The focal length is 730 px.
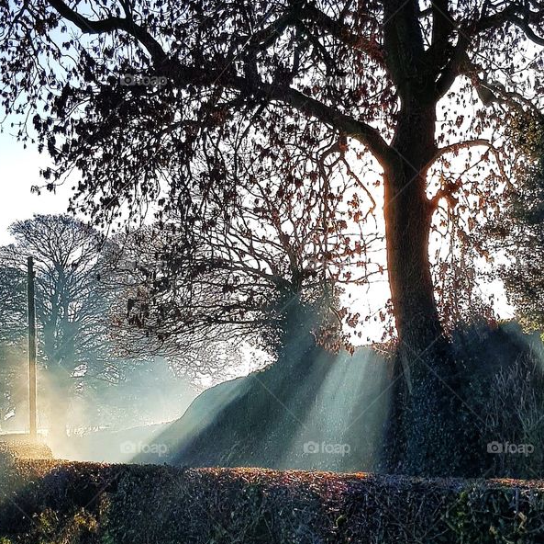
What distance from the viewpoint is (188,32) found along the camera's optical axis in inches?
412

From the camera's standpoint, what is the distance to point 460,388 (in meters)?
12.0

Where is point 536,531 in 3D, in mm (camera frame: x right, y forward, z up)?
(1483, 4072, -1453)

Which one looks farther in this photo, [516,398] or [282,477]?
[516,398]

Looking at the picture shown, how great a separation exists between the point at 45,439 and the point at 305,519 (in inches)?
1503

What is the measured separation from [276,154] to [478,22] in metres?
4.04

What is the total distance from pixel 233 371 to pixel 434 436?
26.7 m

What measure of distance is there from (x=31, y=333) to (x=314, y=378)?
14.5 metres

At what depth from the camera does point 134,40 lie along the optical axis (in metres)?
11.3

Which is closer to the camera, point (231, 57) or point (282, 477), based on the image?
point (282, 477)

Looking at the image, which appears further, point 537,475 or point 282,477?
point 537,475

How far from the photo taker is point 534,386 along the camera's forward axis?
11411 mm

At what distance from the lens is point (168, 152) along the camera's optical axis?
10.4 m

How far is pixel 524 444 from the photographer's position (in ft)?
34.7

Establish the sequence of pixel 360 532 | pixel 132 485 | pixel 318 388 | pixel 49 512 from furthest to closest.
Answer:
pixel 318 388
pixel 49 512
pixel 132 485
pixel 360 532

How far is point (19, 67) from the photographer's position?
36.0ft

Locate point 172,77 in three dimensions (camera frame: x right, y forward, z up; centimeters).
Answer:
(-141, 1036, 276)

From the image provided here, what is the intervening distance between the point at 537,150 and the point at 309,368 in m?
10.5

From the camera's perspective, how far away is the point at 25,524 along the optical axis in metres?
13.5

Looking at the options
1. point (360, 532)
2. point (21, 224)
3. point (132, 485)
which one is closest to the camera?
point (360, 532)

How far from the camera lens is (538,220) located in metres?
10.3

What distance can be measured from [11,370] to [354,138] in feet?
107

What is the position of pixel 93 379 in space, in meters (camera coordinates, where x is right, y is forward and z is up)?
(-9.65, 40.24, -5.76)
